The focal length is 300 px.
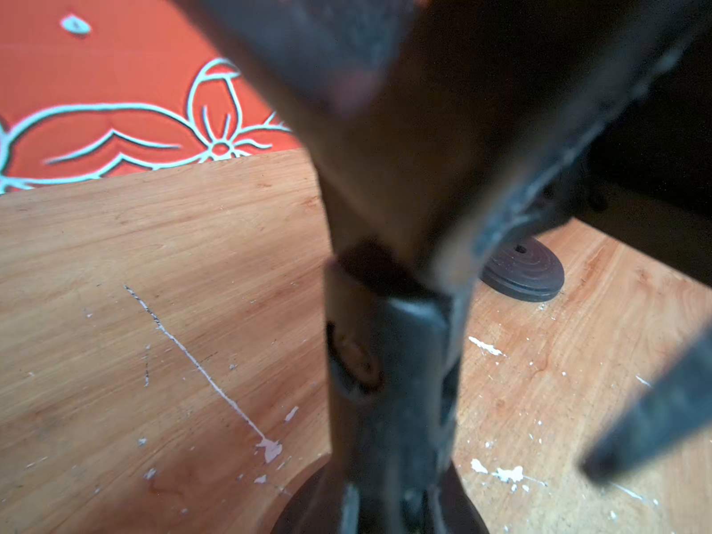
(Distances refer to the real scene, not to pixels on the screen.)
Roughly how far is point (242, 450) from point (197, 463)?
0.071 ft

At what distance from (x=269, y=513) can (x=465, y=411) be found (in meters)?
0.13

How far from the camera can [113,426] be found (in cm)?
18.4

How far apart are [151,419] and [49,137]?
310mm

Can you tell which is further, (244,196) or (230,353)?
(244,196)

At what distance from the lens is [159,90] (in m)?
0.36

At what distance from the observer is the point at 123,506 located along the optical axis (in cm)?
16.0

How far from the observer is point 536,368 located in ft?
0.77

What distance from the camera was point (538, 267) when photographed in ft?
0.99

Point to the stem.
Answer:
(387, 370)

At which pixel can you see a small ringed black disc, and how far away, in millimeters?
[523,273], 296 millimeters

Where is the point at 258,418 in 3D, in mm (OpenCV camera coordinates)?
(-57, 86, 193)

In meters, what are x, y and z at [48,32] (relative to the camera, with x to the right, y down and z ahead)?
(-0.271, -0.196, 0.295)

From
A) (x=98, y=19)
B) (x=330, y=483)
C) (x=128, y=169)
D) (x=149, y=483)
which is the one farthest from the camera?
(x=128, y=169)

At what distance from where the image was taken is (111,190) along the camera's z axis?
35.6cm

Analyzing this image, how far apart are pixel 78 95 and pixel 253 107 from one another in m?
0.18

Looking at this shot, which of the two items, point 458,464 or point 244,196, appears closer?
point 458,464

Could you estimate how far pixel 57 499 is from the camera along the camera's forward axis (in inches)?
6.33

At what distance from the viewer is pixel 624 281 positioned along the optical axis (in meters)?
0.34
